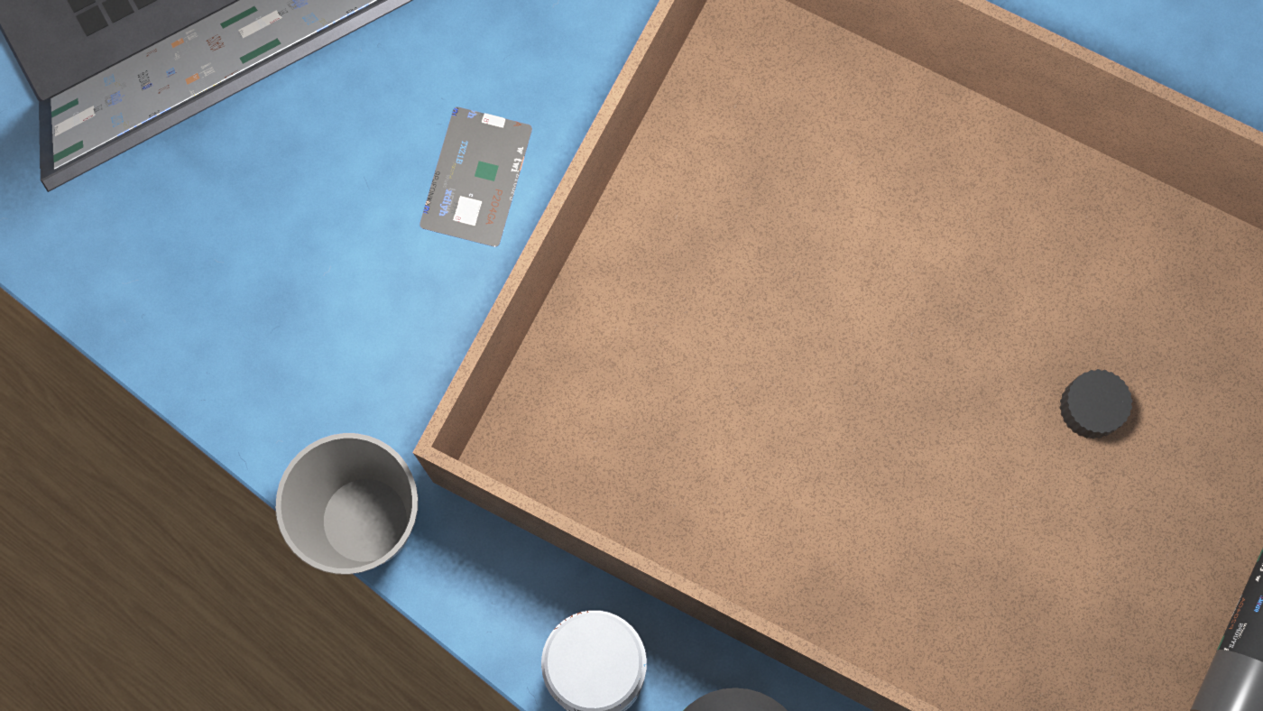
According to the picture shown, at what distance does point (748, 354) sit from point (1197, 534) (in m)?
0.304

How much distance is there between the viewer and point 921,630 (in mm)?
1198

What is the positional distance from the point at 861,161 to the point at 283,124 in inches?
14.97

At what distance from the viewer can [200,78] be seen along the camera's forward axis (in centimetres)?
110.6

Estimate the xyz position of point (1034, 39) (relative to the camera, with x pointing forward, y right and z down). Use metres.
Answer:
(1.158, 0.242, -0.190)

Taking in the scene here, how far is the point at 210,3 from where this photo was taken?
1.273m

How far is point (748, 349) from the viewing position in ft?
4.051

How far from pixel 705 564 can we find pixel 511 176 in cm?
28.3

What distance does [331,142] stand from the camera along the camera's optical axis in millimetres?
1266

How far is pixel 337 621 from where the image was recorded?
2134 millimetres

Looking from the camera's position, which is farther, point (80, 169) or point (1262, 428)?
point (1262, 428)

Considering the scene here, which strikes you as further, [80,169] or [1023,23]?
[1023,23]

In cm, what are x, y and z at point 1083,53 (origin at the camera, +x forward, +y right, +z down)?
(115.3, 27.1, -18.1)

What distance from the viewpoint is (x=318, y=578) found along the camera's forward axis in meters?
2.144

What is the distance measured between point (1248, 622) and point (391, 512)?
52.7cm

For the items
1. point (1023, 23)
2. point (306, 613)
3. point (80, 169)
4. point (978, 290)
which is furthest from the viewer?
point (306, 613)

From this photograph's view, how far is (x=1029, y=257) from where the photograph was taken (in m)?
1.248

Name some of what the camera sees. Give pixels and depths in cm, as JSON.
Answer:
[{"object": "cap", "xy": [1095, 403], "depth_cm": 120.5}, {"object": "cup", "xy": [346, 503], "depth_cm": 121.3}]
